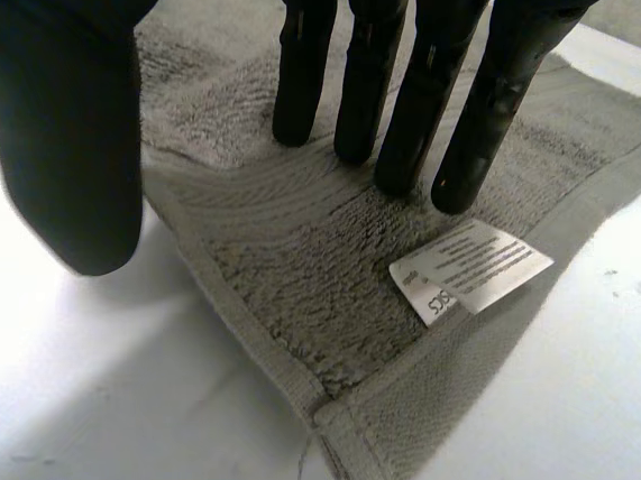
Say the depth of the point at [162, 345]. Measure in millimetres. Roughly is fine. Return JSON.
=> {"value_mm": 104}
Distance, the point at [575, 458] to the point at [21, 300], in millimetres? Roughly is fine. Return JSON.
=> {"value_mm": 144}
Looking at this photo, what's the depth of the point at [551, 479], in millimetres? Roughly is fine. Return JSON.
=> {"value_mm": 111}
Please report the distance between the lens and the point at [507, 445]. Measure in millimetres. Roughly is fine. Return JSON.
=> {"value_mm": 114}
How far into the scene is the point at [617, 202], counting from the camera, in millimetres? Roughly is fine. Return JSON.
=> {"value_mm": 209}
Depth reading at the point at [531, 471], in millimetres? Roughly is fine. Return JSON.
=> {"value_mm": 111}
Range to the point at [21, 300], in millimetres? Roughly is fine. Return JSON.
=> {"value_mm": 102}
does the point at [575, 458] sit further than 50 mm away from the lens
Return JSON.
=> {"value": true}
